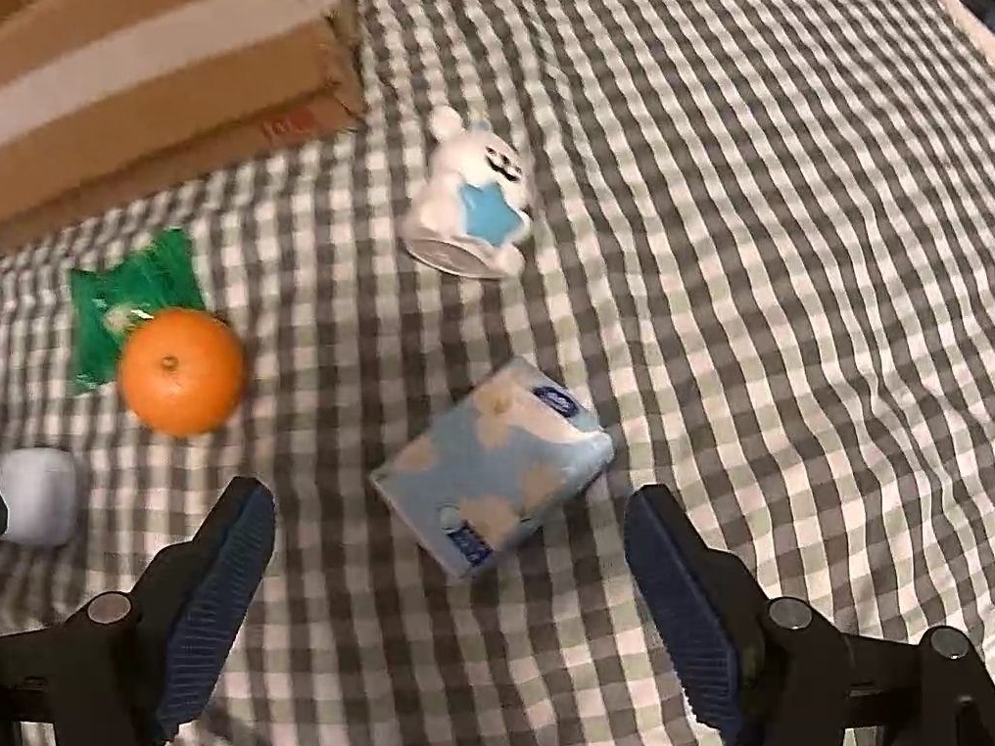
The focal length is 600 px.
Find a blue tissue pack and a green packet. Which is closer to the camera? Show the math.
Blue tissue pack: at (497, 464), depth ≈ 20.6 cm
Green packet: at (134, 291), depth ≈ 25.8 cm
Comparison: 20.6 < 25.8
Closer: blue tissue pack
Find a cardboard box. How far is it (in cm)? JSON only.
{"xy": [139, 66], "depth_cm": 21.6}
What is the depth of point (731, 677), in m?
0.063
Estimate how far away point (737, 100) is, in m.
0.276
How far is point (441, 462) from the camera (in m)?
0.212
